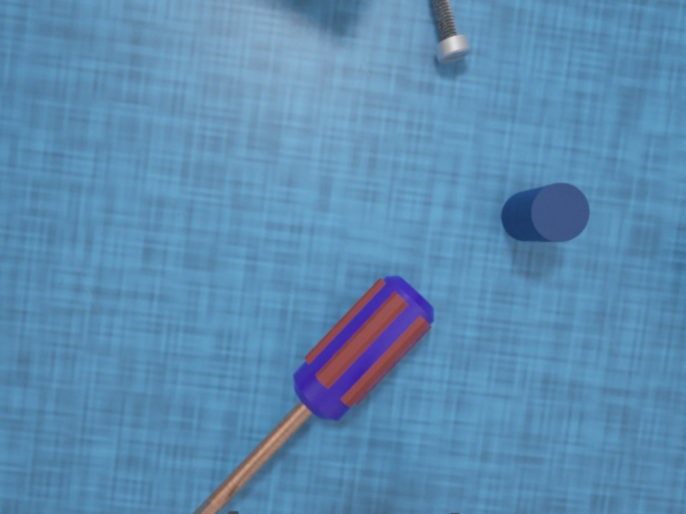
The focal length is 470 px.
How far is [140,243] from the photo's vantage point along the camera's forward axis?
0.17 meters

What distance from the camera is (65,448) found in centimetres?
17.4

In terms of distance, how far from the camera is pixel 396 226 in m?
0.17

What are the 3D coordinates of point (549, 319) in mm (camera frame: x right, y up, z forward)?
(77, -23, 176)

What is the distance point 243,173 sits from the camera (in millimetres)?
172

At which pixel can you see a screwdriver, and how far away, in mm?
(338, 374), 151 mm

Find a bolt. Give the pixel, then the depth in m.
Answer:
(447, 29), 0.163 m

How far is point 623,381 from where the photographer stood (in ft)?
0.58

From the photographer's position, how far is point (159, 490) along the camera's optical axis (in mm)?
176

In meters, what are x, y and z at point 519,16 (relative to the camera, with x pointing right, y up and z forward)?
(0.064, 0.088, 0.171)

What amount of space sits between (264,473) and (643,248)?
164 millimetres

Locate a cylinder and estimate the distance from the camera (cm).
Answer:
(546, 213), 14.8 cm

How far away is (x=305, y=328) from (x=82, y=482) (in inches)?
3.91

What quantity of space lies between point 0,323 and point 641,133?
24.4cm

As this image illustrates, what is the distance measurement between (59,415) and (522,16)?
22.2 cm

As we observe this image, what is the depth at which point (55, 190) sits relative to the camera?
0.17 meters

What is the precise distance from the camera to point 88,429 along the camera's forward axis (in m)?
0.17
